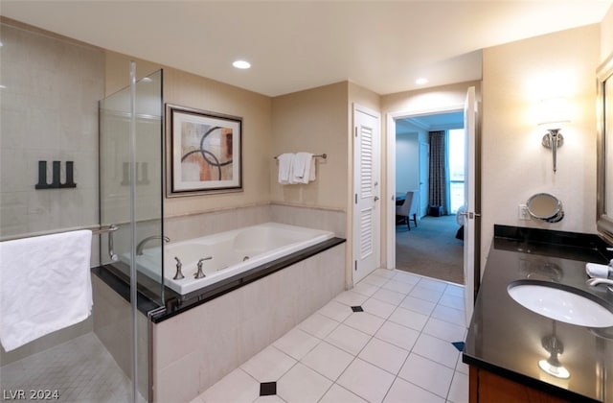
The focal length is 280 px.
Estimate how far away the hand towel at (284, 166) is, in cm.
340.2
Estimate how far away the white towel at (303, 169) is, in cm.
326.1
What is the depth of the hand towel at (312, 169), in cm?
327.3
